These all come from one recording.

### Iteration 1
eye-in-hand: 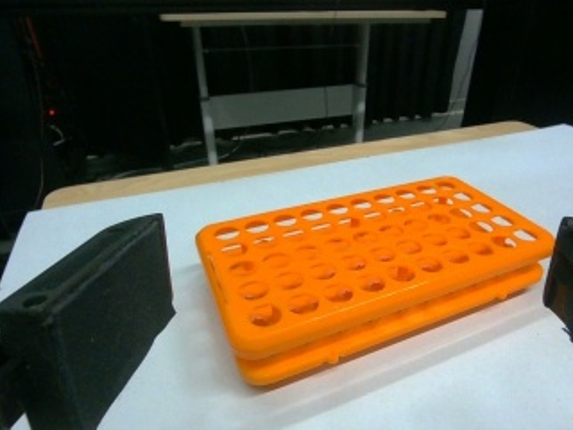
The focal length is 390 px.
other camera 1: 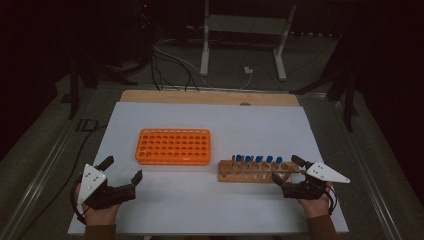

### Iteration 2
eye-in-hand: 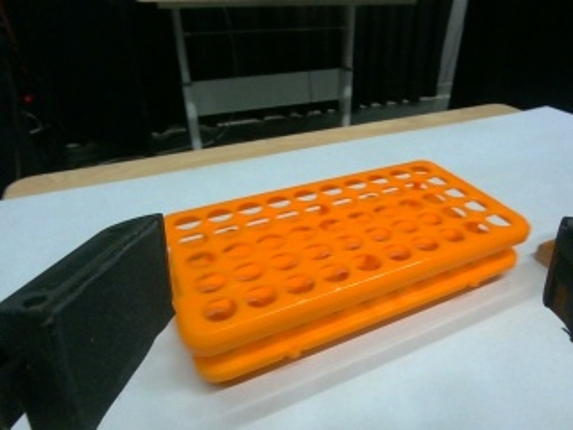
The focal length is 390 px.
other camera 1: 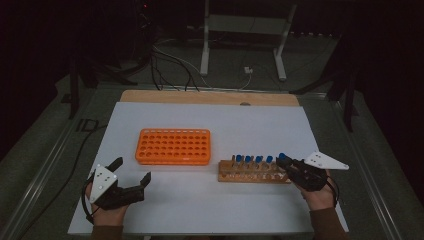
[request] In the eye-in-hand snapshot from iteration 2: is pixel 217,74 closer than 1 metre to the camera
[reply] no
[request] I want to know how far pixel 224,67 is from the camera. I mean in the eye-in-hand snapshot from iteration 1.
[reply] 1.96 metres
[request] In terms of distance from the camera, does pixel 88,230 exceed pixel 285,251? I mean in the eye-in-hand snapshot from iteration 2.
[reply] yes
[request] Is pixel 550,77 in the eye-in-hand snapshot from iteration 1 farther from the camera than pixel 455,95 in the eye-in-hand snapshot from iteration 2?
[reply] no
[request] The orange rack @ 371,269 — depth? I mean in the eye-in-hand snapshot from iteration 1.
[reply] 0.25 metres
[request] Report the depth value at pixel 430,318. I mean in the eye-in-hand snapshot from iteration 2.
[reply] 0.26 metres
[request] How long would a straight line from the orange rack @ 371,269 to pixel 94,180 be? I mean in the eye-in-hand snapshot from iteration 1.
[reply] 1.92 metres
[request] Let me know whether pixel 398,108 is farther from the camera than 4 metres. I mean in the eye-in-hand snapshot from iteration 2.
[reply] no
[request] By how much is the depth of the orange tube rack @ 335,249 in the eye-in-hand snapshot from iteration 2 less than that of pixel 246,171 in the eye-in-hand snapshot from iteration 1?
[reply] 0.29 metres
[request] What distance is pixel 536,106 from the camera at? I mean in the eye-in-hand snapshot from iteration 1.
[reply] 1.28 metres
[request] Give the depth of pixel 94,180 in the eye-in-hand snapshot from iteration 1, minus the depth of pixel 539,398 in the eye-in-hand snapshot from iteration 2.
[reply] 1.70 metres
